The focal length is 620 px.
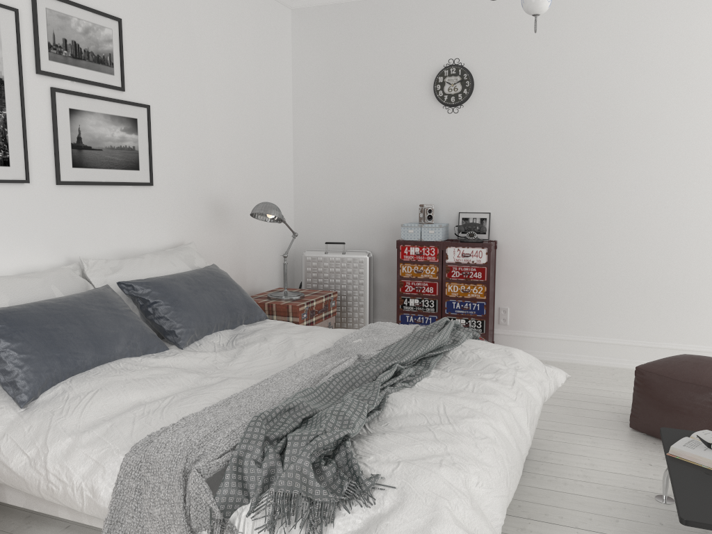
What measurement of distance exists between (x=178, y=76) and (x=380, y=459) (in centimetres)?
307

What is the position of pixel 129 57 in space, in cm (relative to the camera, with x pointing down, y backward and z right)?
(-122, -360, -132)

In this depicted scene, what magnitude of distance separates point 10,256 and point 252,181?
223cm

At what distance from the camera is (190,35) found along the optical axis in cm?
410

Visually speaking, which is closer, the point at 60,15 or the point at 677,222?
the point at 60,15

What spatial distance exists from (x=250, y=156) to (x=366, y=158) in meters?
1.00

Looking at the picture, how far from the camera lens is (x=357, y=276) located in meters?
5.12

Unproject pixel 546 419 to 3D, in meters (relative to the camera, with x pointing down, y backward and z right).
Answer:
(0.89, -3.60, 1.11)

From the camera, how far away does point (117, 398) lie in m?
2.33

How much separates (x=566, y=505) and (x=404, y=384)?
89 cm

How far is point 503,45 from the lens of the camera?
15.5ft

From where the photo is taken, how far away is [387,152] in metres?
5.18

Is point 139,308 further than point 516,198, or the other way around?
point 516,198

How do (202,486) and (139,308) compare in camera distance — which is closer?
(202,486)

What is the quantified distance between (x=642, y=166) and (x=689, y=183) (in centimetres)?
34

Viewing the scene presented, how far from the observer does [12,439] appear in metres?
2.12

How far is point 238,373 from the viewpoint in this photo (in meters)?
2.79

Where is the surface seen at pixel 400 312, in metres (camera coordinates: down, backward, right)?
(0.37, -4.99, 0.36)

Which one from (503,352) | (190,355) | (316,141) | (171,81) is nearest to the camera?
(190,355)

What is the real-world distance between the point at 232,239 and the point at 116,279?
1.50m

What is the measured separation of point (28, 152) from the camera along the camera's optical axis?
300cm

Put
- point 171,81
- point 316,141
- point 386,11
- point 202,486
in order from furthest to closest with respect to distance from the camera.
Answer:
point 316,141 > point 386,11 > point 171,81 > point 202,486

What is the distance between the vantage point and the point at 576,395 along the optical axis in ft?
13.2
